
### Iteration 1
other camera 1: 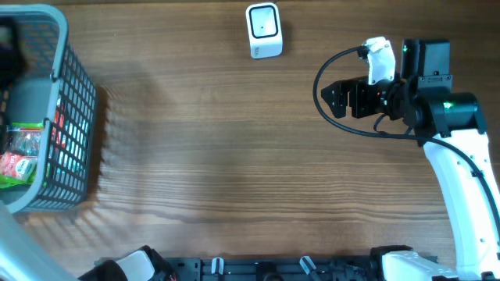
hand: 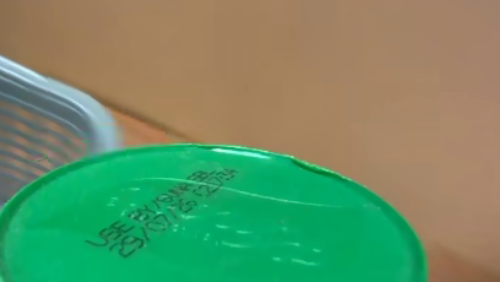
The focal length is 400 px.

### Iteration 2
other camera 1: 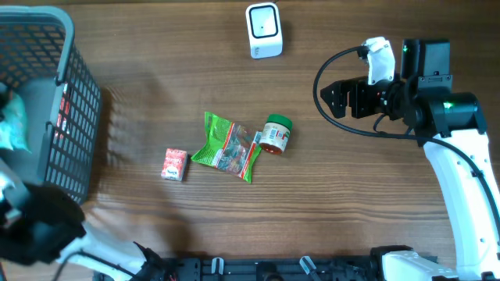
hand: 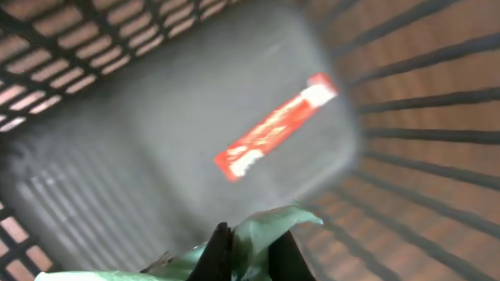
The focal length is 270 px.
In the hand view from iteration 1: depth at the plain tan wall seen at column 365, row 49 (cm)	56.0
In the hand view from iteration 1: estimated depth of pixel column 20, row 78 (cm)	35.2
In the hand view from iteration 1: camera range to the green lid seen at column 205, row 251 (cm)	6.2
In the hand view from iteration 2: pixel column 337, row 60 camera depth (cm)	29.2
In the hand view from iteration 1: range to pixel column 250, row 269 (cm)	6.0
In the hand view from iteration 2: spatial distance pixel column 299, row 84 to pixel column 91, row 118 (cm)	21.8
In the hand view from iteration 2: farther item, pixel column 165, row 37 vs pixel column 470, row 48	pixel column 165, row 37
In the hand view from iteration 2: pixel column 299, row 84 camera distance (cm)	29.8
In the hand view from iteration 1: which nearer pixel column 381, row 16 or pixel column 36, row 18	pixel column 381, row 16
